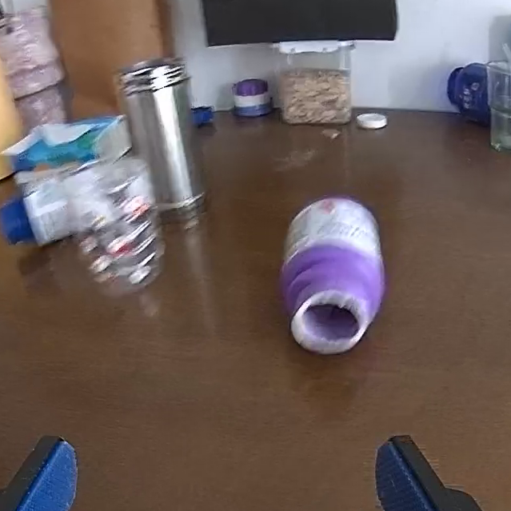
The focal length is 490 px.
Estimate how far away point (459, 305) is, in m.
0.32
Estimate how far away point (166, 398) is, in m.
0.29
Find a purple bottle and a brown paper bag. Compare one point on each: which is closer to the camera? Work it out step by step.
Purple bottle: at (334, 273), depth ≈ 26.8 cm
Brown paper bag: at (112, 21), depth ≈ 64.9 cm
Compare the depths: 26.8 < 64.9
Answer: purple bottle
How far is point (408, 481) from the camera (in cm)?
9.0
